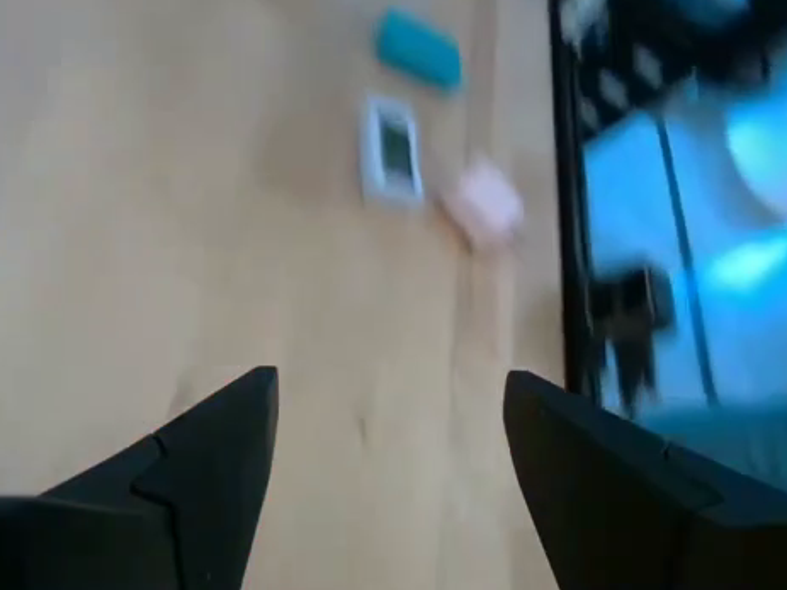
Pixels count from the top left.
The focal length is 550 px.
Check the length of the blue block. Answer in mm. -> 64 mm.
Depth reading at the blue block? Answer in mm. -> 375 mm.
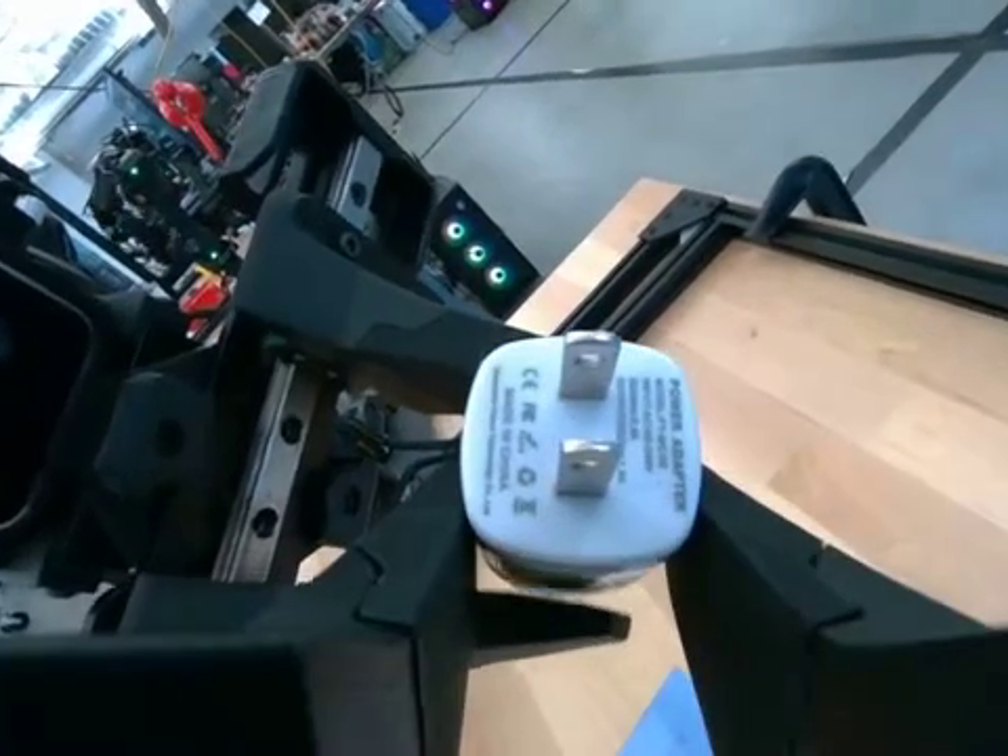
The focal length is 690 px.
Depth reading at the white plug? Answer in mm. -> 89 mm.
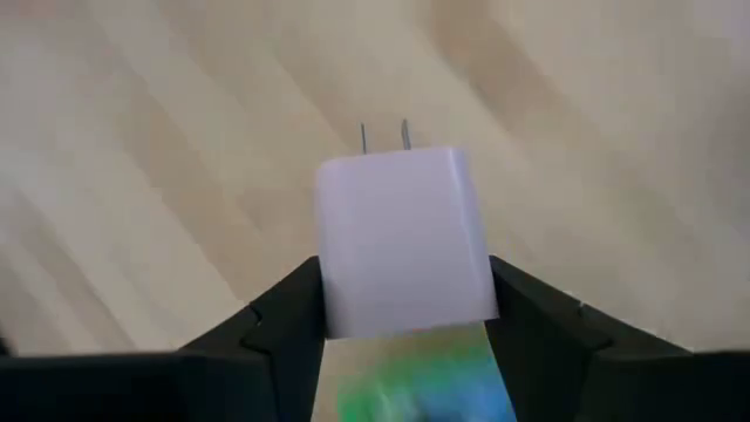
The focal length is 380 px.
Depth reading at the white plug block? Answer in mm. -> 87 mm.
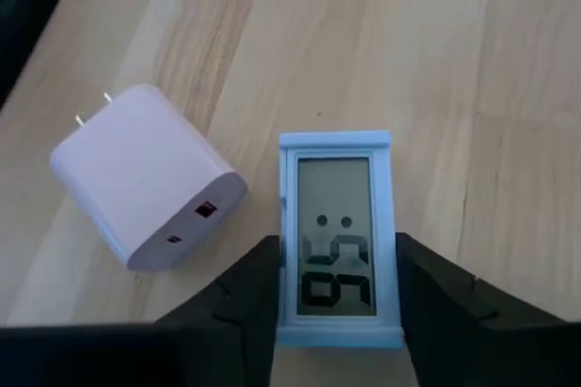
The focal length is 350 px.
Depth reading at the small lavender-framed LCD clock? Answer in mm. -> 96 mm.
